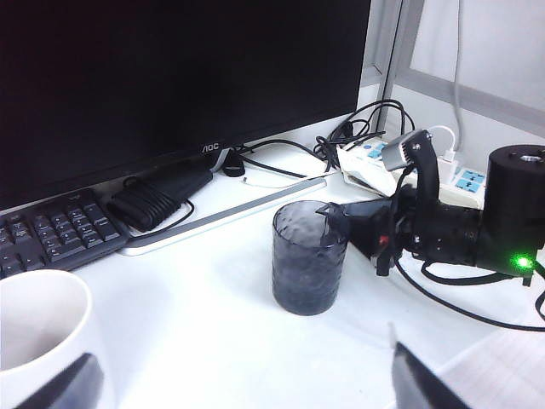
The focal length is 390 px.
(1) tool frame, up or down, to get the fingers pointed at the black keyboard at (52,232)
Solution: Down
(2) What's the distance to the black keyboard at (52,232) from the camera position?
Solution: 45.6 cm
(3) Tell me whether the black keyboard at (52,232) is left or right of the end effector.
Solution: Left
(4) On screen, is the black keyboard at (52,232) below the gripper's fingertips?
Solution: No
